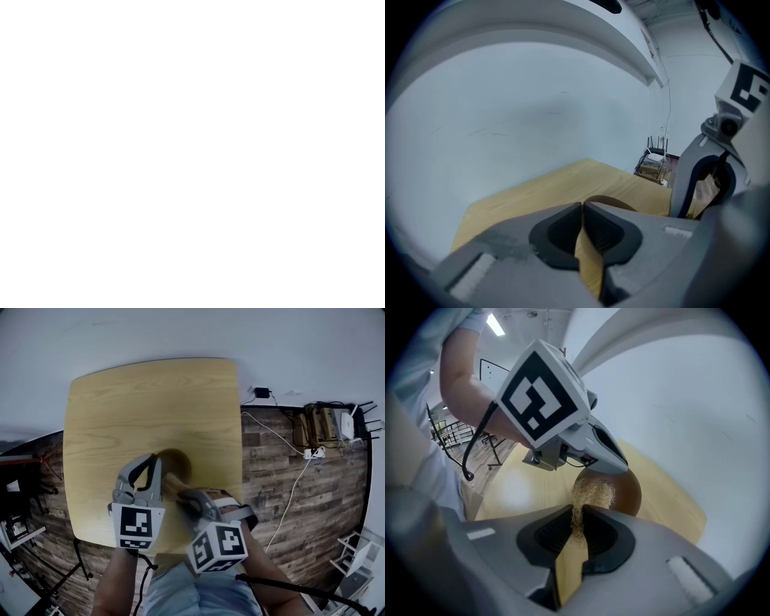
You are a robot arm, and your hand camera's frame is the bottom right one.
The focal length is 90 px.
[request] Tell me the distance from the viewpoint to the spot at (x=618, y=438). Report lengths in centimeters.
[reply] approximately 55.6 centimeters
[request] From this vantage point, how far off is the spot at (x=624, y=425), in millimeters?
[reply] approximately 495 millimeters
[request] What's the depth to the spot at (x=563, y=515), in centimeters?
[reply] approximately 6.5 centimeters
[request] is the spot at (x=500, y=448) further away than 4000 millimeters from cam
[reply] no
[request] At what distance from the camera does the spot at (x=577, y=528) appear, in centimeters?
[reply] approximately 7.7 centimeters
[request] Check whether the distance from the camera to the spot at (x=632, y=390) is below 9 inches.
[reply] no
